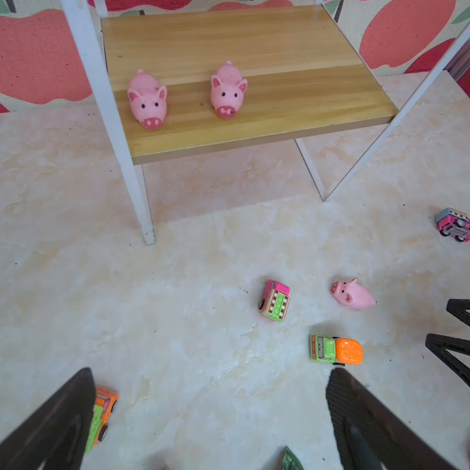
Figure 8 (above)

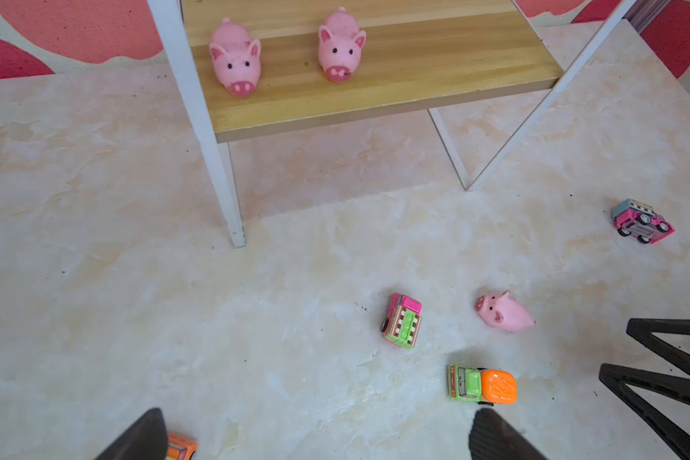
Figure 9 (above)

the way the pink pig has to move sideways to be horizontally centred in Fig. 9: right.
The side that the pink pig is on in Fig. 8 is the left.
